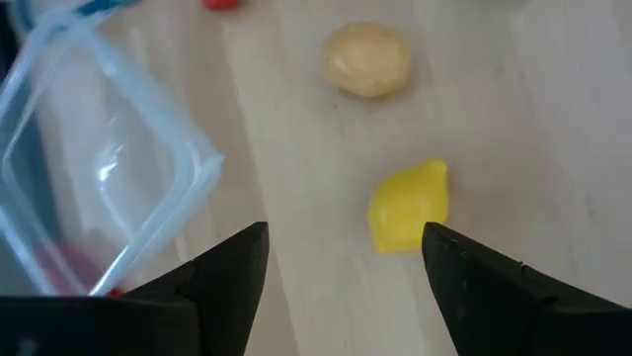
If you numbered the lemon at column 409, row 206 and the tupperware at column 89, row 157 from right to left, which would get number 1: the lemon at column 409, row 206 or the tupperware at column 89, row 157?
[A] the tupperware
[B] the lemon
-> B
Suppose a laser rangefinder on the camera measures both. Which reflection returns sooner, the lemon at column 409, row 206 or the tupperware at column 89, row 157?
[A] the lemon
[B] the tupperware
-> A
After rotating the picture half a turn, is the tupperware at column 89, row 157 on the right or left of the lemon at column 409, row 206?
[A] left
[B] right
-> B
